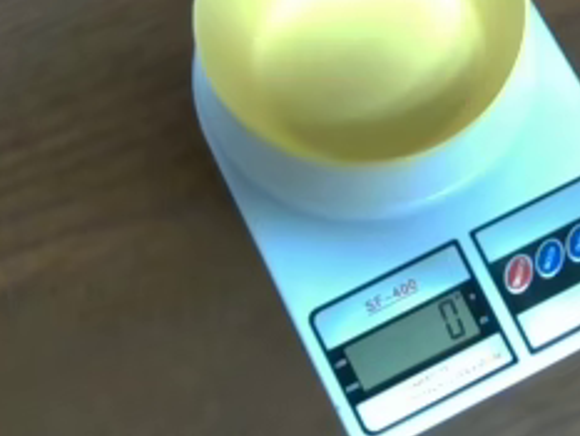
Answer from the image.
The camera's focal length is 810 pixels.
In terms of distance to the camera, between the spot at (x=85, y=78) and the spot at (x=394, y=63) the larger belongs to the spot at (x=85, y=78).
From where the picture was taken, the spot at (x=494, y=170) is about 0.326 m away.
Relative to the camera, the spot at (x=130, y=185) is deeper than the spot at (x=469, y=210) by 0.050 m.
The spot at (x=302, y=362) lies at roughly 0.341 m from the camera.
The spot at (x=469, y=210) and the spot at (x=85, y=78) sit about 0.188 m from each other.
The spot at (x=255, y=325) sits 0.349 m from the camera.
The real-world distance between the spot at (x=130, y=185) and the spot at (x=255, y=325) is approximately 0.085 m.
